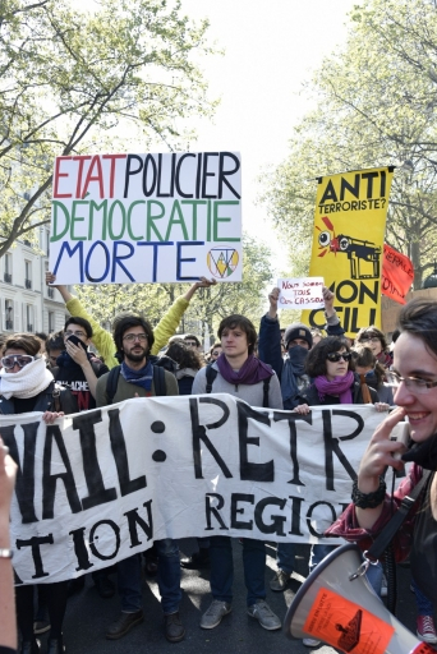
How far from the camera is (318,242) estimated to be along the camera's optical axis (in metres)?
6.46

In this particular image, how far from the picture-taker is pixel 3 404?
375 centimetres

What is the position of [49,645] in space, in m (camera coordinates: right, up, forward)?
(-0.96, -1.82, 3.31)

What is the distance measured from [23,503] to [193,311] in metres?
40.0

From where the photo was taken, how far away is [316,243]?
21.2ft

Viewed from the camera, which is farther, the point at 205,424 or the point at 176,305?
the point at 176,305

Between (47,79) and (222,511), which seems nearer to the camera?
(222,511)

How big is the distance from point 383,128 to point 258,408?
53.9ft

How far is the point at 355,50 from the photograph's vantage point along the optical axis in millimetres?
18022

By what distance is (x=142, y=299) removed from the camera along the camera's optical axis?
33.8 meters

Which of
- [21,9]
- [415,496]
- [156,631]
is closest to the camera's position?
[415,496]

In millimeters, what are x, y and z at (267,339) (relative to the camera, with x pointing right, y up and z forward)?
(419, -104, 4948)

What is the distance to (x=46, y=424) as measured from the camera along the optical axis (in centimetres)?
360

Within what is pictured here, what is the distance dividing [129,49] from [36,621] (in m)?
13.1

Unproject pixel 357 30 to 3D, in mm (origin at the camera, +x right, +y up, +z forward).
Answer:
(4085, 8744, 17232)

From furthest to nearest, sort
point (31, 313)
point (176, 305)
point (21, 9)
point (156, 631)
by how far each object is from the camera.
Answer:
1. point (31, 313)
2. point (21, 9)
3. point (176, 305)
4. point (156, 631)

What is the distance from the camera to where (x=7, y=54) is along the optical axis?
43.6 feet

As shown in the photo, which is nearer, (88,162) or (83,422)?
(83,422)

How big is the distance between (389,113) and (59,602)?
57.0 feet

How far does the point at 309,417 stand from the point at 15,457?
1890 millimetres

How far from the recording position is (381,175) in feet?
20.6

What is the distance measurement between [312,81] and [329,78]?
880 millimetres

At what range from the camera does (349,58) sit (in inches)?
762
